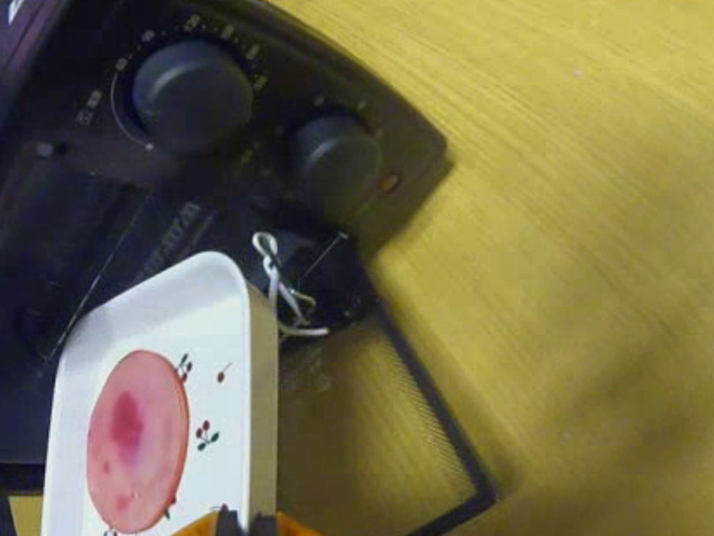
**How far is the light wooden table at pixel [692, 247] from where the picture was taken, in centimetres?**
18 cm.

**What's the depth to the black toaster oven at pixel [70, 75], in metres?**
0.14 m.

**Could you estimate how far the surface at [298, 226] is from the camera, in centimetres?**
23 cm.

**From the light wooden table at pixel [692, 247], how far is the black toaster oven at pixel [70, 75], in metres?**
0.21 m.

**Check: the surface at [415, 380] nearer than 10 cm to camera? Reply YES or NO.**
NO.

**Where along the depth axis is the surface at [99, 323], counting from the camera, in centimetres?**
22 cm.

